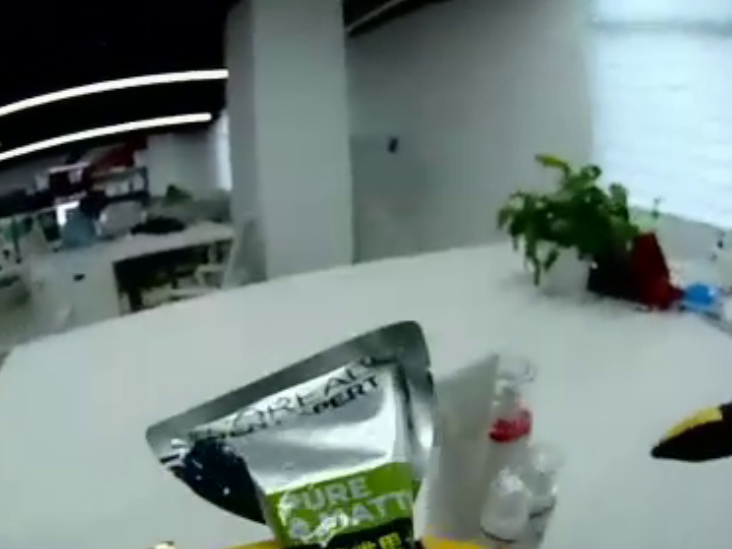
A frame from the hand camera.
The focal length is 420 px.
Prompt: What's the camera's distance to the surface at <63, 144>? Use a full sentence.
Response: The z-distance from the camera to the surface at <63, 144> is 4.35 m.

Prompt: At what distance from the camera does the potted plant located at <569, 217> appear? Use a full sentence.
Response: The estimated depth of the potted plant located at <569, 217> from the camera is 0.91 m.

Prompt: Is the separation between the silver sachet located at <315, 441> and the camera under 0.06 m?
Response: No

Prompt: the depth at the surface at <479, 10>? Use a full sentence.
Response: The depth at the surface at <479, 10> is 2.61 m.

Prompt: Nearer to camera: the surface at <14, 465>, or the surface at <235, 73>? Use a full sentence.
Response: Of the surface at <14, 465> and the surface at <235, 73>, the one in front from the camera's view is the surface at <14, 465>.

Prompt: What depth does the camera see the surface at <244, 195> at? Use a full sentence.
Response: The surface at <244, 195> sits 3.09 m from the camera.

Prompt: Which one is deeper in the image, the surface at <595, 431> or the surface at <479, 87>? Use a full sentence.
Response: As for the surface at <479, 87> and the surface at <595, 431>, the farther away is the surface at <479, 87>.

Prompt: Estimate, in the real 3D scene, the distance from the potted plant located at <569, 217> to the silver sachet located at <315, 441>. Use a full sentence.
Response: Taking depth into account, the potted plant located at <569, 217> and the silver sachet located at <315, 441> are 0.97 m apart.

